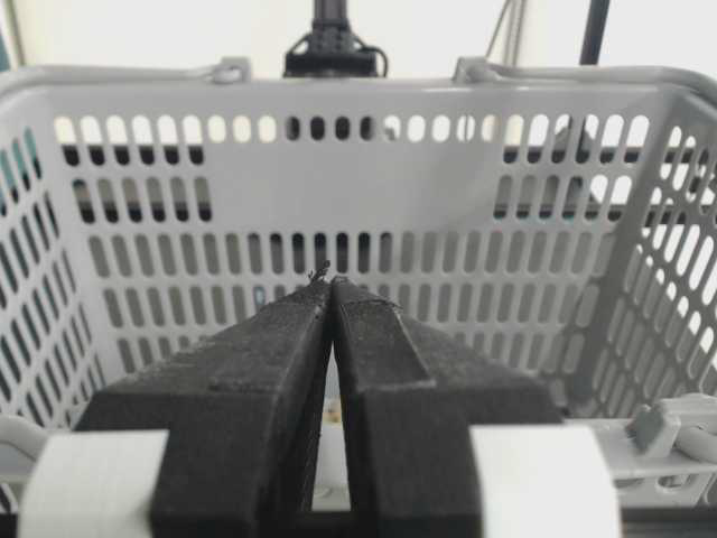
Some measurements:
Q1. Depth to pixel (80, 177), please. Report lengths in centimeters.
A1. 46.7 centimeters

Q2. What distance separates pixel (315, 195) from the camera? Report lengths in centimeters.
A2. 48.4 centimeters

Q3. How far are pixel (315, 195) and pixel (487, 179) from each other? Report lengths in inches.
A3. 4.6 inches

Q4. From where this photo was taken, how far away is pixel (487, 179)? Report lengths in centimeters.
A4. 48.6 centimeters

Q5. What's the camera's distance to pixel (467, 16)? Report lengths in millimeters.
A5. 1250 millimeters

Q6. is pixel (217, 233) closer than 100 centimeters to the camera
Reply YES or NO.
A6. YES

